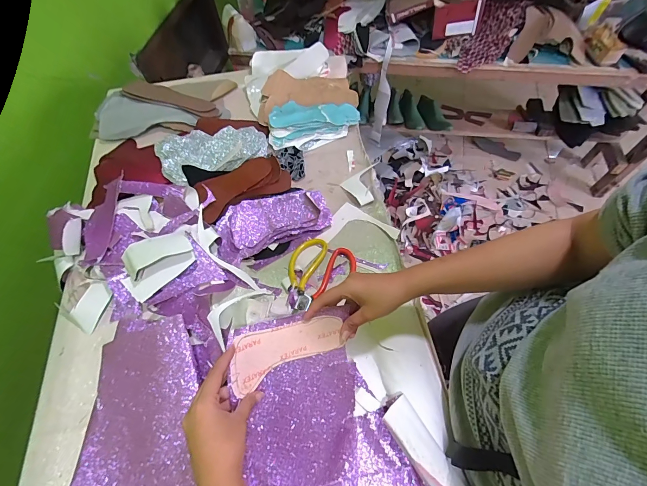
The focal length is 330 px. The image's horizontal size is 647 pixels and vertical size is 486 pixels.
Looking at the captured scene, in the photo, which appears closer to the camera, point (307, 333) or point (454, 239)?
point (307, 333)

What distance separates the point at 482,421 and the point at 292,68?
0.82 meters

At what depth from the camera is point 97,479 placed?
16.81 inches

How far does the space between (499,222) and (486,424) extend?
1300mm

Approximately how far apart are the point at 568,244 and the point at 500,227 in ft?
3.99

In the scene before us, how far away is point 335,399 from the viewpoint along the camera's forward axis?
0.46 metres

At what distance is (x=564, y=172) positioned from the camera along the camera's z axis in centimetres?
161.3

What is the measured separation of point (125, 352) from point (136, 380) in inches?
2.17

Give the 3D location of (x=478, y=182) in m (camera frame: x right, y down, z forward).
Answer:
(0.747, -0.293, 1.592)

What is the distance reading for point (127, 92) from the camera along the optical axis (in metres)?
0.80

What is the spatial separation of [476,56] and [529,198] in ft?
2.57

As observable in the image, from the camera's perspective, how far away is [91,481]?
1.405 ft

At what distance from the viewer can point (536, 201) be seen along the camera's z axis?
153.8 cm

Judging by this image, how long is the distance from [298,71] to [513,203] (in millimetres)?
1200

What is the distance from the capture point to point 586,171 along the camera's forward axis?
1.59 m

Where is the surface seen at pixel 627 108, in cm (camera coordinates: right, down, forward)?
(115.4, -50.8, 124.8)

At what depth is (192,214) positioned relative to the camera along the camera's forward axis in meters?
0.60

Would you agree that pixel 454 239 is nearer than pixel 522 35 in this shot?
No

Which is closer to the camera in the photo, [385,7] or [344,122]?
[344,122]

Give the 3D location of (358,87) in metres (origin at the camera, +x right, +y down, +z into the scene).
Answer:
(0.172, -0.757, 1.605)

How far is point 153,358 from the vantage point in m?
0.49

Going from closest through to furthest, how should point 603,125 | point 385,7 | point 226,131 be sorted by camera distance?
point 226,131 → point 385,7 → point 603,125

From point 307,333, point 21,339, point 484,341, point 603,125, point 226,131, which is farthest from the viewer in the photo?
point 603,125
